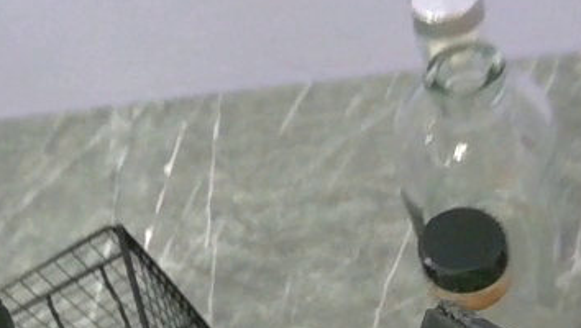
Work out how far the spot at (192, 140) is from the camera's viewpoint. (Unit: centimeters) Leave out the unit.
67.9
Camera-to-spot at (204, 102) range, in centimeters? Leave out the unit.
70.6
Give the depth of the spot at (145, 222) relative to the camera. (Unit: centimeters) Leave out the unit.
63.3
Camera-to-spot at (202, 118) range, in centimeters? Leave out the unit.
69.2
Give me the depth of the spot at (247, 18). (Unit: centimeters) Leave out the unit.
64.0
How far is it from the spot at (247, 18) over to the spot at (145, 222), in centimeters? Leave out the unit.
20.2
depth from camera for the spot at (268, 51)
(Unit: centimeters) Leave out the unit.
66.5
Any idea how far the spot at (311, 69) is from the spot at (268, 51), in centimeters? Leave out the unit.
4.3
